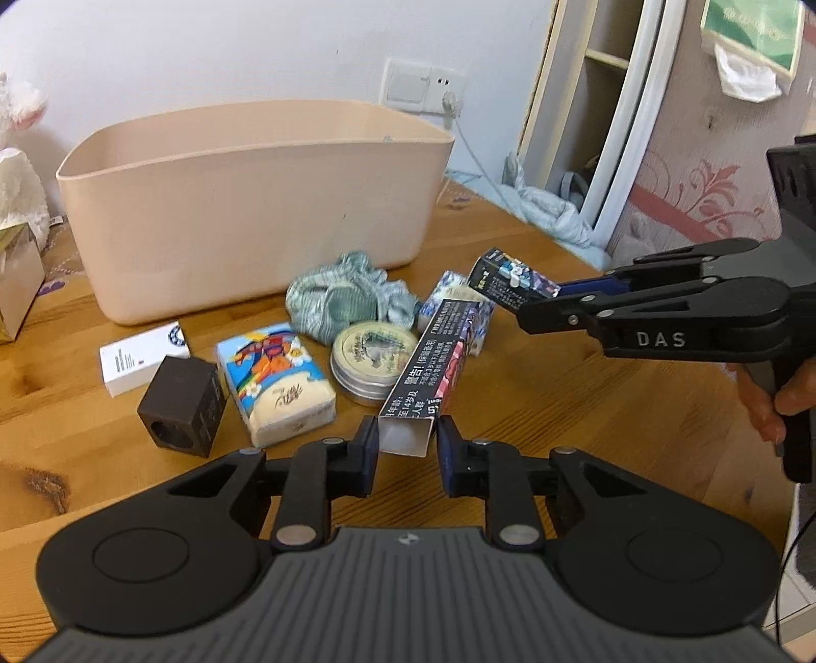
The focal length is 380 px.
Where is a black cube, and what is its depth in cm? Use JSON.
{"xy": [184, 406], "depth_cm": 15.2}
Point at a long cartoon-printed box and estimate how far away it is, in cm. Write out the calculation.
Position in the image: (434, 365)
Opposite edges: (406, 367), (453, 386)
Size in the image = sqrt((453 - 406)^2 + (386 - 367)^2) = 51 px
True size ≈ 2.3 cm
Distance = focal length * true size / size in the image = 380 * 2.3 / 51 = 17.1 cm
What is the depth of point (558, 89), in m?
0.702
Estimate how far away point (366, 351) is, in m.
0.215
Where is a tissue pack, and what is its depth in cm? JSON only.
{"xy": [276, 380], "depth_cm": 18.7}
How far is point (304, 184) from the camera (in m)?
0.210
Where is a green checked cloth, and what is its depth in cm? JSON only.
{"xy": [347, 301], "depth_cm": 23.1}
